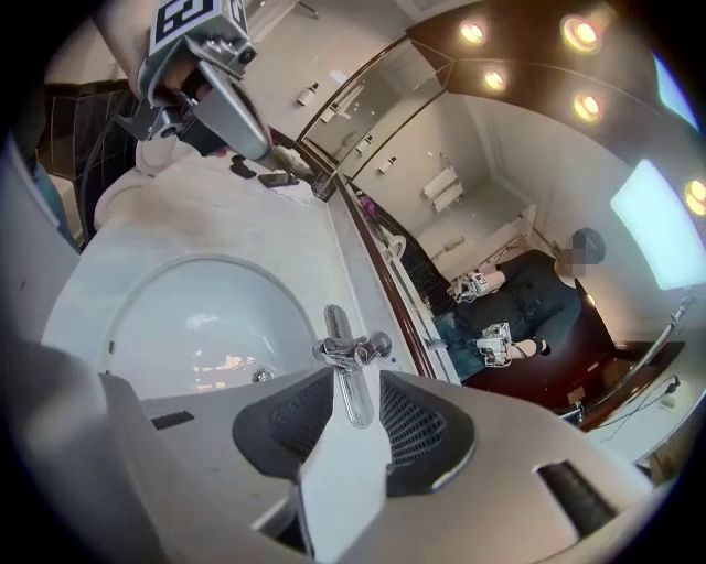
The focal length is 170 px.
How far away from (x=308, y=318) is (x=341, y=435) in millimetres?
225

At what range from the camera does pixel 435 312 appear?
6.998 feet

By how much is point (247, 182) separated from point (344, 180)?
476 millimetres

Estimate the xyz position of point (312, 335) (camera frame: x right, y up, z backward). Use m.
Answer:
(-0.084, -0.103, -0.320)

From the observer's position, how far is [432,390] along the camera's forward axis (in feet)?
0.224

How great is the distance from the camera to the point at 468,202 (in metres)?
1.488

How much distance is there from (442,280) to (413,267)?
0.379 metres

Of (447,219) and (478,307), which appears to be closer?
(478,307)

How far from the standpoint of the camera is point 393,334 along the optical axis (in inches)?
14.39

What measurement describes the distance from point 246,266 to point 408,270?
72.28 inches

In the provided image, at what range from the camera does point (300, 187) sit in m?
0.597

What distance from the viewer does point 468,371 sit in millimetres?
723

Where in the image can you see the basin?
(199,320)

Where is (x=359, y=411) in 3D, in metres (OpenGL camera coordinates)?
(0.008, -0.241, -0.269)

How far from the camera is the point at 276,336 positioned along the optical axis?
322 mm

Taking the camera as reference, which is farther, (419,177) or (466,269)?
(466,269)

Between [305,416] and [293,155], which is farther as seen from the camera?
[293,155]

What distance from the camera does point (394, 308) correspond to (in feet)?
1.230
